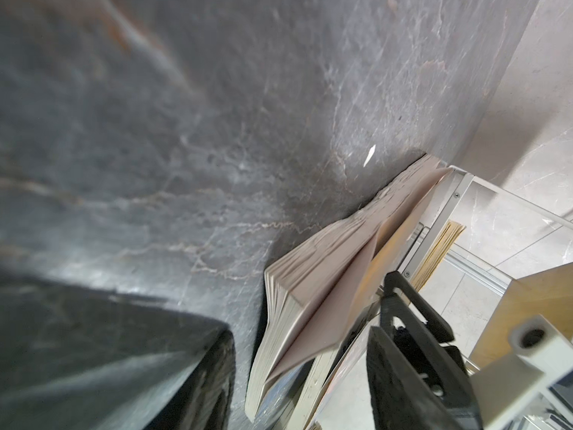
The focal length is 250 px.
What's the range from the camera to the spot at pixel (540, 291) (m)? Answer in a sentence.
That's 0.384 metres.
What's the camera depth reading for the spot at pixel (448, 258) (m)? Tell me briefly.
Maybe 0.967 metres.
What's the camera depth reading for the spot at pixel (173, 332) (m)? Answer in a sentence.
That's 0.075 metres.
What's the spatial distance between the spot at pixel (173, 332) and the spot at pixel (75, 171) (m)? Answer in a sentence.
They're about 0.052 metres apart.
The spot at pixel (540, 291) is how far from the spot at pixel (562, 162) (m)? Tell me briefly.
Straight line: 0.212 metres.
